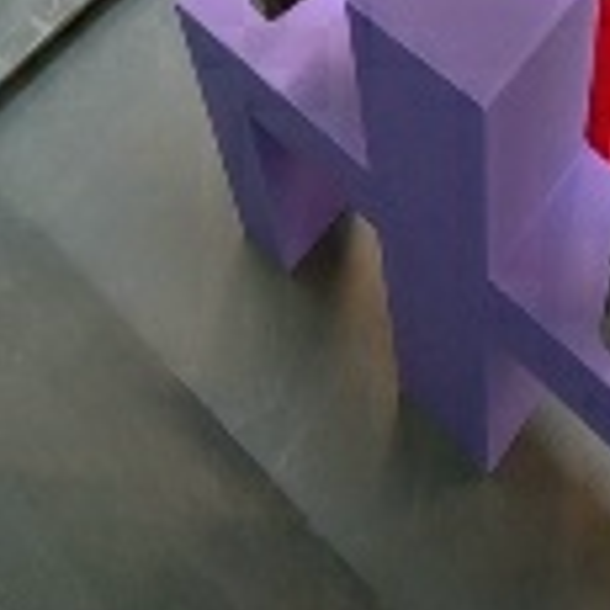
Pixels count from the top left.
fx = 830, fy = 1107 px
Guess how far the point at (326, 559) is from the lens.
~0.194 m
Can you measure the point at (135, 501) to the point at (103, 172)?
~0.116 m
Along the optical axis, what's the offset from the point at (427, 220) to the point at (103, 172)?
~0.114 m
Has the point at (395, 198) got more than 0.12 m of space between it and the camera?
yep
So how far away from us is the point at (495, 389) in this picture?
~0.181 m
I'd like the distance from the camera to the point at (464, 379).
~0.183 m
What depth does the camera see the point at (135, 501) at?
~0.175 m
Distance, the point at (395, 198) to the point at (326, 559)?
~0.069 m
